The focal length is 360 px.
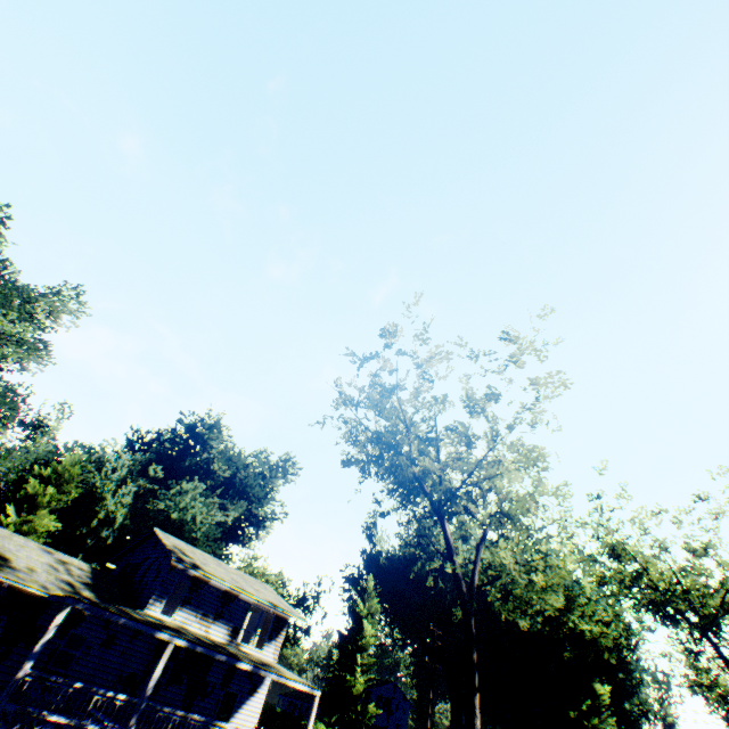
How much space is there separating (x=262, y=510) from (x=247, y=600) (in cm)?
1893

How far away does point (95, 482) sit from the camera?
38281mm

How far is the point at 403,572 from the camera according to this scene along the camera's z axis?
6388cm

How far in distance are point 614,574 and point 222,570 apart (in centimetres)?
3727

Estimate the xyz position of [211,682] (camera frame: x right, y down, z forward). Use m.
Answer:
(-9.32, 19.37, 22.17)

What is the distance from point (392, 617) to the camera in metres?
62.8

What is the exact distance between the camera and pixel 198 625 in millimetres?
22703

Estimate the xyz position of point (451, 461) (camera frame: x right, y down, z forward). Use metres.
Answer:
(4.68, 5.23, 19.58)

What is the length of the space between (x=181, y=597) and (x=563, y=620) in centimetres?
5234

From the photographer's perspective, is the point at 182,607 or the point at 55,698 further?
the point at 182,607

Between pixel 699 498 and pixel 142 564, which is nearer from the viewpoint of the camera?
pixel 142 564

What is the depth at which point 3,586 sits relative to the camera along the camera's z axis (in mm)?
17391

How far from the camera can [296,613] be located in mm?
26906

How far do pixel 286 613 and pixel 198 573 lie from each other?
7057mm

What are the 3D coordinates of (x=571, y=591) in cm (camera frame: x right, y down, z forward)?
(3185, 3501, 5616)

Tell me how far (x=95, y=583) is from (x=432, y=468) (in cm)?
2094

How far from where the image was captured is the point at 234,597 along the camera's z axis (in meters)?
24.8

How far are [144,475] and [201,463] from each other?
20.1 feet

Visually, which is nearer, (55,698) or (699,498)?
(55,698)

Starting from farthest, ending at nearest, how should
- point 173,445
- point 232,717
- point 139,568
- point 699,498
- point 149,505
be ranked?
point 173,445, point 149,505, point 699,498, point 139,568, point 232,717

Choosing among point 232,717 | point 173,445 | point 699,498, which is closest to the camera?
point 232,717

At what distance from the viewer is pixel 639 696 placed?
5409 centimetres

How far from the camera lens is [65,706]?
57.6 feet
